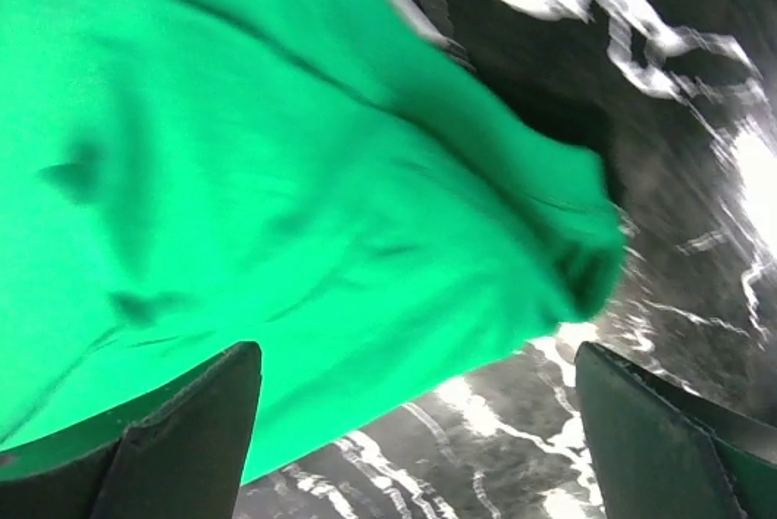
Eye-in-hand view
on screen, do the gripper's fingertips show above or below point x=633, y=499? Above.
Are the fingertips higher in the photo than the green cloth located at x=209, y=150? No.
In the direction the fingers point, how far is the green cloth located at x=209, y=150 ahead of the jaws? ~107 mm.
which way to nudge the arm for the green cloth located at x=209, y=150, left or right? Left.
